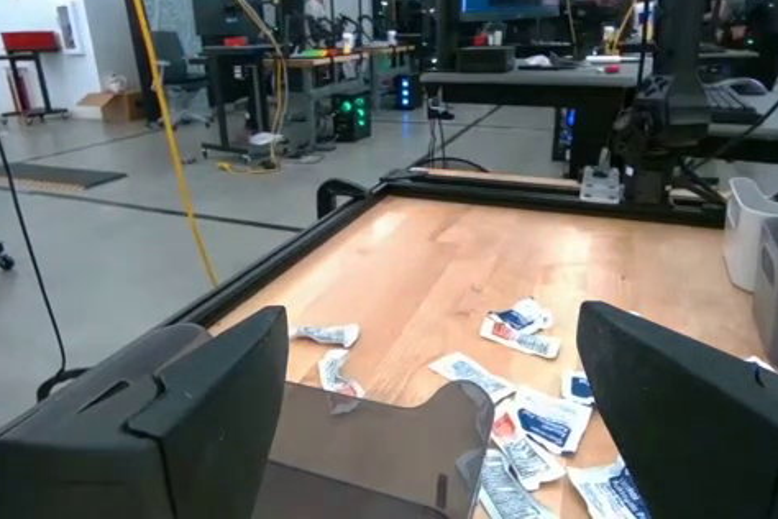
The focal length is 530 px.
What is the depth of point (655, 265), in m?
0.559
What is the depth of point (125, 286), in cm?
241.2
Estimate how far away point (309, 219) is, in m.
3.180
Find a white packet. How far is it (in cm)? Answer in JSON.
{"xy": [453, 365], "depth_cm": 40.1}
